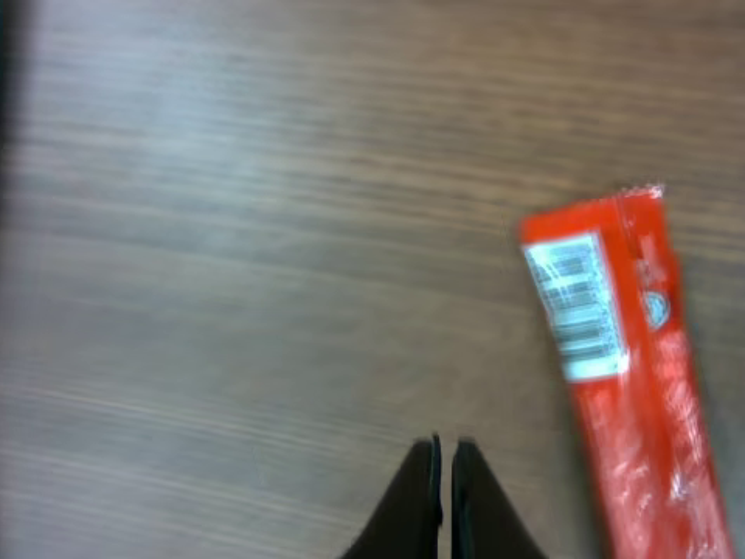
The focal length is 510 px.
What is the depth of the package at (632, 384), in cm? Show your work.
Physical span ≈ 2.7 cm
Endpoints: (574, 396), (691, 372)
Span in pixels = √((691 - 574)² + (396 - 372)²) = 119 px
Distance from the camera = focal length × physical span / span in pixels = 510 × 2.7 / 119 = 11.6 cm
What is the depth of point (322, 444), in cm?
13.7
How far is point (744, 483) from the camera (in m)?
0.124
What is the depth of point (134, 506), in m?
0.146
